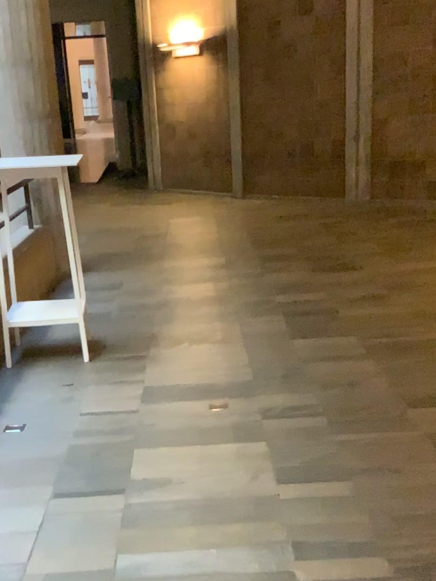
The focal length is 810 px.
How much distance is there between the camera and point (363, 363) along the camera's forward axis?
4.51 meters

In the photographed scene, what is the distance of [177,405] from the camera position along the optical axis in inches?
160

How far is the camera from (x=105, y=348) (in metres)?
4.96

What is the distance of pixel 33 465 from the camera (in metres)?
3.45

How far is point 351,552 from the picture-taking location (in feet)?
8.81

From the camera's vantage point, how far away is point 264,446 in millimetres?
3538

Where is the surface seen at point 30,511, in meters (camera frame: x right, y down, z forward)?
(-0.73, 0.85, 3.05)

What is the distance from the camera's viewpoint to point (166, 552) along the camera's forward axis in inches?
108

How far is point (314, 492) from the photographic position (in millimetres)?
3111

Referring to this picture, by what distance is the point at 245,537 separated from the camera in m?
2.81
